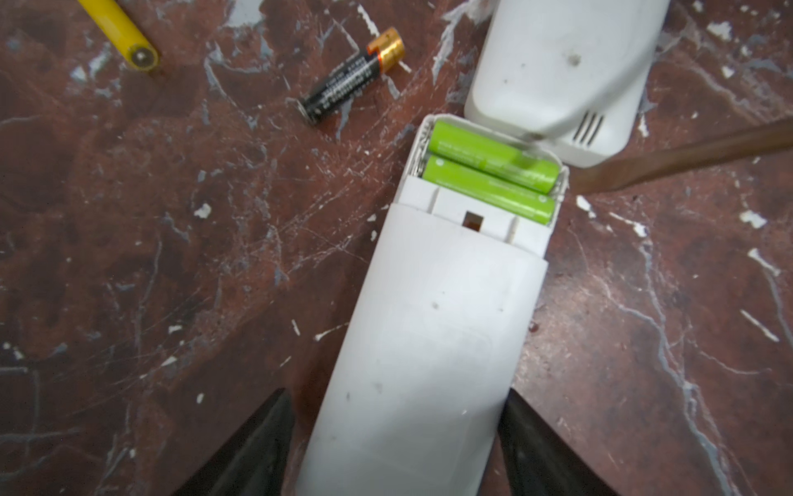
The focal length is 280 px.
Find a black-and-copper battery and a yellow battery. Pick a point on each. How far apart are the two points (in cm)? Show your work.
Black-and-copper battery: pixel (373, 60), depth ≈ 9.7 cm
Yellow battery: pixel (114, 28), depth ≈ 10.1 cm
Difference in the image plane ≈ 9.6 cm
Depth difference = 10.1 - 9.7 = 0.4 cm
Total distance = √(difference in the image plane² + depth difference²) = √(9.6² + 0.4²) = 9.6 cm
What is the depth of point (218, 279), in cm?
10.4
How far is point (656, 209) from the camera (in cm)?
10.2
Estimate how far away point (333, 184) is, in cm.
10.5
